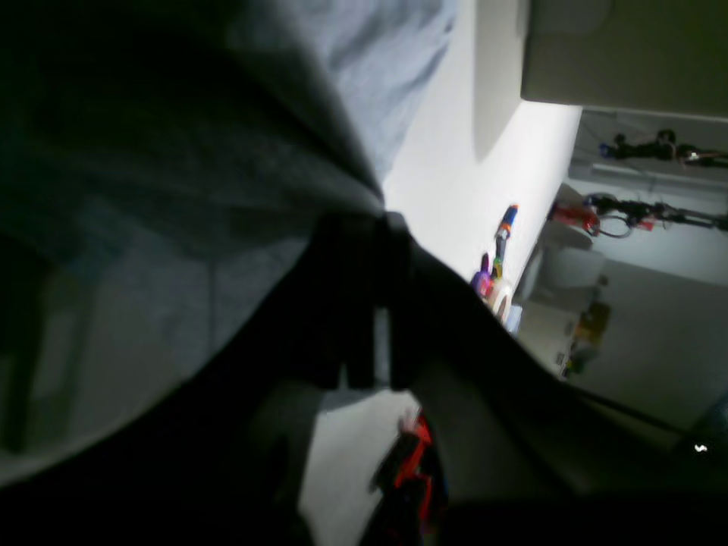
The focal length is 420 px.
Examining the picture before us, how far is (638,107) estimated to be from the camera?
50.6 cm

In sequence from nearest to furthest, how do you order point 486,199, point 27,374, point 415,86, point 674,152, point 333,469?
point 27,374, point 415,86, point 333,469, point 486,199, point 674,152

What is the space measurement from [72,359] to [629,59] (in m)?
0.612

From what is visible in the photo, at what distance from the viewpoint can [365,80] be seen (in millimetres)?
270

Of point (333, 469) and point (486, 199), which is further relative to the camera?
point (486, 199)

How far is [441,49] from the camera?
34.8cm

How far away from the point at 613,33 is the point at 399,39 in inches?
14.05

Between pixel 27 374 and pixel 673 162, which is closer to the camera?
pixel 27 374

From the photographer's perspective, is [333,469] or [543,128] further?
[543,128]

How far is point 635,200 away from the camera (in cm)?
134.9

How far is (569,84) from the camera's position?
0.542m

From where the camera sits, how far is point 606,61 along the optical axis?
503 mm

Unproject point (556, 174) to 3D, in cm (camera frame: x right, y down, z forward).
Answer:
(55.5, -28.5, 118.2)

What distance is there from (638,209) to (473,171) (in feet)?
3.682

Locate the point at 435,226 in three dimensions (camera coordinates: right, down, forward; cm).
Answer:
(8.7, -5.6, 50.1)

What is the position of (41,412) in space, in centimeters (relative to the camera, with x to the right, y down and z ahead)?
(-12.0, 5.2, 15.7)

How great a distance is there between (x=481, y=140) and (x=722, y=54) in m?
0.263

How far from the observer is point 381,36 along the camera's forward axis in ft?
0.874

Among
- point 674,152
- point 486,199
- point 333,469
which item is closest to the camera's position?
point 333,469

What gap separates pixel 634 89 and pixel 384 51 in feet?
1.301

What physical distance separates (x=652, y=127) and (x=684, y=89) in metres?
0.901

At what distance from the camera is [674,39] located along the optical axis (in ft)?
1.474

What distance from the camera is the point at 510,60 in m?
0.533
